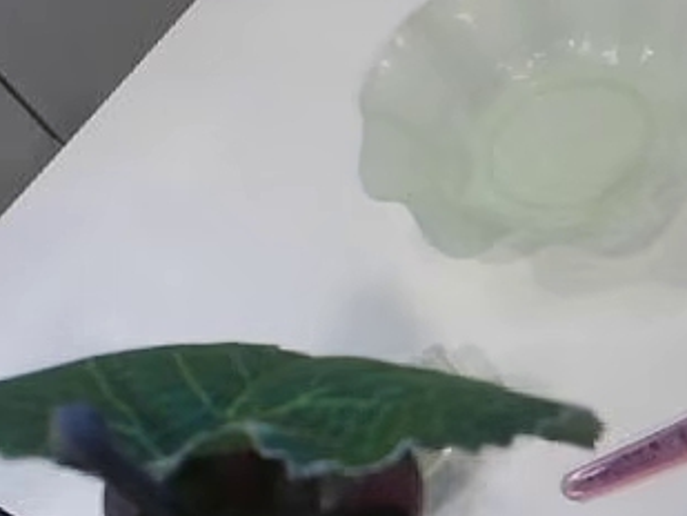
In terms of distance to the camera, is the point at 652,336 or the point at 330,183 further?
the point at 330,183

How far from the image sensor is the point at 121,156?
0.809m

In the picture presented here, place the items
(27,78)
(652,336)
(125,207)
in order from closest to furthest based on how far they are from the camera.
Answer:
(652,336) < (125,207) < (27,78)

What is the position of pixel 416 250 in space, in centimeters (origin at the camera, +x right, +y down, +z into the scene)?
(4.3, -0.4, 64.8)

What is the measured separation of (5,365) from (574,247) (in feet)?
1.283

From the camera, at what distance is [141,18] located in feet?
4.223

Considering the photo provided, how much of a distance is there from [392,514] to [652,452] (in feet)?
1.413

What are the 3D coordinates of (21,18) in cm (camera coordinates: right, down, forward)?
(-34.7, -25.7, 117.3)

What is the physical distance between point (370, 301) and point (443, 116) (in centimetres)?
12.2

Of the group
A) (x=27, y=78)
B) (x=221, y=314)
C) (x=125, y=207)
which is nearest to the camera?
(x=221, y=314)

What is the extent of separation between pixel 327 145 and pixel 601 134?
0.593ft

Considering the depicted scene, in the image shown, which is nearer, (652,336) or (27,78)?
(652,336)

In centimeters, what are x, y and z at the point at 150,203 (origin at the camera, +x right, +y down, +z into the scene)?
(-13.7, -3.9, 76.8)

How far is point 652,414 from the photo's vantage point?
533 mm

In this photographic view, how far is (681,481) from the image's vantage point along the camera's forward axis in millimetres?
509

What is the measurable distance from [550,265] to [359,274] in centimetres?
11.5

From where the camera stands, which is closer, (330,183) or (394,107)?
(394,107)

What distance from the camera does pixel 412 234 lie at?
656 millimetres

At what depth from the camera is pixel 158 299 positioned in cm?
71.3

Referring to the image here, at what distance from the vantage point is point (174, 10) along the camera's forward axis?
1316mm

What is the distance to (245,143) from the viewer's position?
2.497 feet

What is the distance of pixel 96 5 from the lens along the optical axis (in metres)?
1.235

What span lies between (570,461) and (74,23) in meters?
0.881
